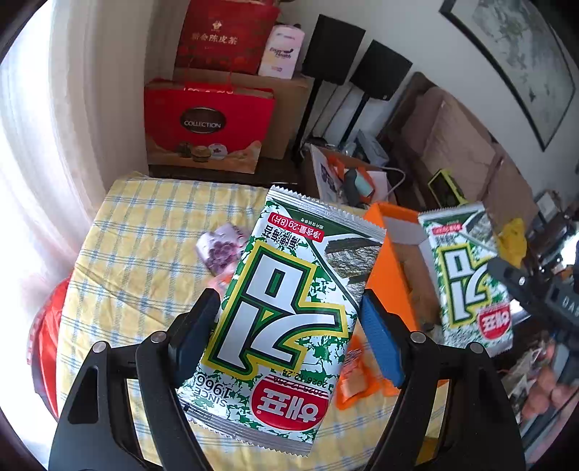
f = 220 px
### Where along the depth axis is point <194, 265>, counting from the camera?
23.7 cm

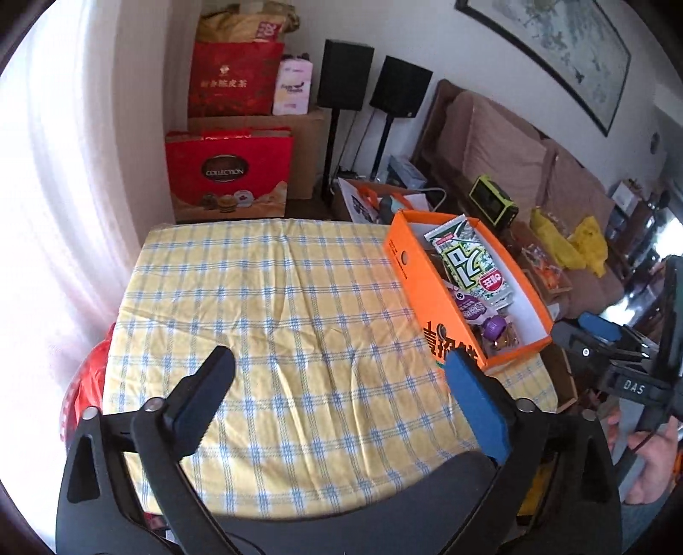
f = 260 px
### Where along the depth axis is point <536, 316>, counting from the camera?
30.6 cm

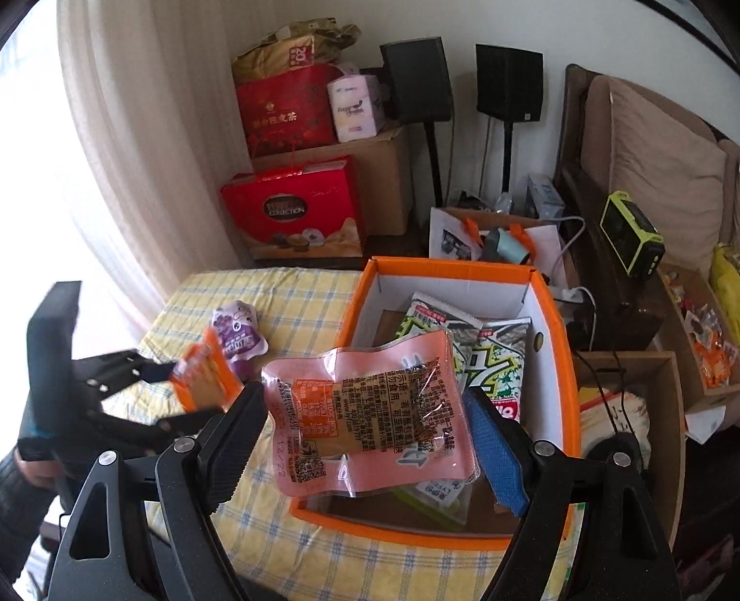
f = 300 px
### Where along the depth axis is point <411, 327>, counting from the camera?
27.0 cm

